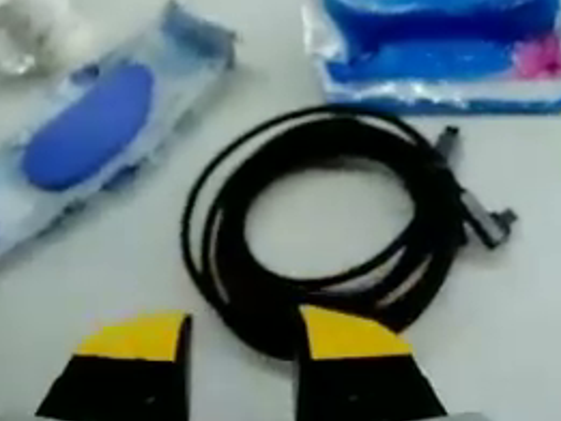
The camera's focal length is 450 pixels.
> Quick one: depth of the surface at (222, 327), in centimetres?
I'd say 17.9 cm.
> Quick one: depth of the surface at (508, 138), in centimetres?
I'd say 17.6 cm.
> Quick one: depth of the surface at (375, 269), in centimetres?
I'd say 17.0 cm.
> Quick one: depth of the surface at (24, 254), in centimetres?
I'd say 23.8 cm.
